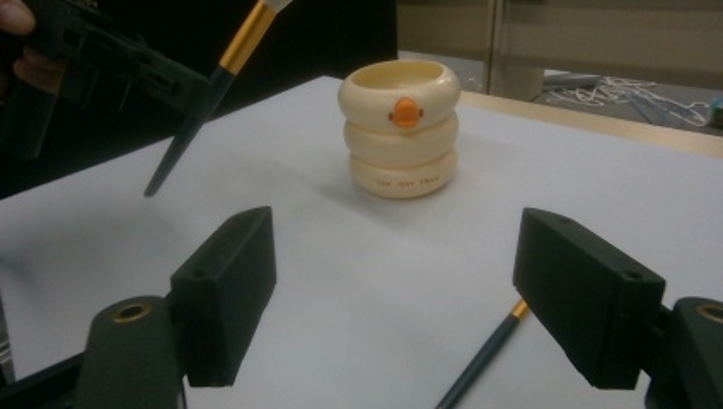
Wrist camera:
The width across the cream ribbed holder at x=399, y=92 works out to 9.5 cm.
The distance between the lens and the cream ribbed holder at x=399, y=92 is 27.6 cm.
